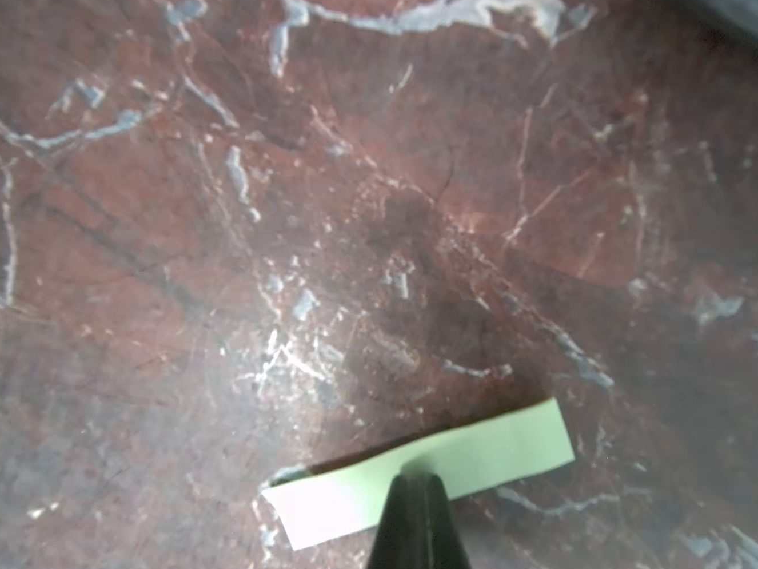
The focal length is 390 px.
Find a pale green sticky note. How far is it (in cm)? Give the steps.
Location: (516, 445)
Edge pixels: (280, 519), (565, 428)
Apparent size = sqrt((565 - 280)**2 + (519 - 428)**2) = 299 px
Actual size ~ 7.7 cm
Depth = focal length * actual size / apparent size = 390 * 7.7 / 299 = 10.0 cm
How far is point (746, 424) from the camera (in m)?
0.089
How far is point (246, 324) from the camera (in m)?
0.093
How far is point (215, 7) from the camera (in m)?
0.081
